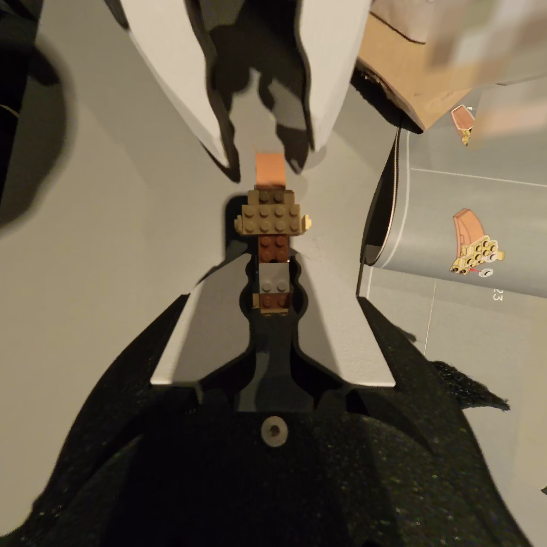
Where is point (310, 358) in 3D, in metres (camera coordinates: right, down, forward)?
(0.011, 0.026, 0.070)

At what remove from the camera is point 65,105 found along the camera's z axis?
168mm

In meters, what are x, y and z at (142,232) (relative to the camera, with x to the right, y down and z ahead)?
(-0.095, -0.029, 0.167)

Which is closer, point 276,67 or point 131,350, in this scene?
point 131,350

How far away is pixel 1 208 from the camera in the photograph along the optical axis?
16.5 cm

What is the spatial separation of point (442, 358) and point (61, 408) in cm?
27.1

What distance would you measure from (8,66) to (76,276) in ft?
0.856

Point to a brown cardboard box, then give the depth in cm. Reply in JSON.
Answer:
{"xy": [393, 73], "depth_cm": 16.9}

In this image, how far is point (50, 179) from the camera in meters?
0.166

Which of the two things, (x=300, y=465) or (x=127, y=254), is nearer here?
(x=300, y=465)

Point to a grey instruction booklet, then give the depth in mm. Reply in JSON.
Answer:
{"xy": [461, 237], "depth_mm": 132}

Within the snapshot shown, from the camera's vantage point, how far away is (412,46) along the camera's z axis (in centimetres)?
17.0

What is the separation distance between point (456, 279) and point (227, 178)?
0.168 meters

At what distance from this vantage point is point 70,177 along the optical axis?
0.547 ft

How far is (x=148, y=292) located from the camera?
0.543 ft

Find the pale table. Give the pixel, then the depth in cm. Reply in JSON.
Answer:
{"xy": [118, 237], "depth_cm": 16.6}

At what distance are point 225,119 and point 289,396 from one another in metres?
0.172

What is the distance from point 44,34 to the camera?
0.169 meters

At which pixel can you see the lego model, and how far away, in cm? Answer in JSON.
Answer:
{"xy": [271, 234], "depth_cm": 12.4}

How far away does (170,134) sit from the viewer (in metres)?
0.169

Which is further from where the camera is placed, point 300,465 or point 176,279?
point 176,279
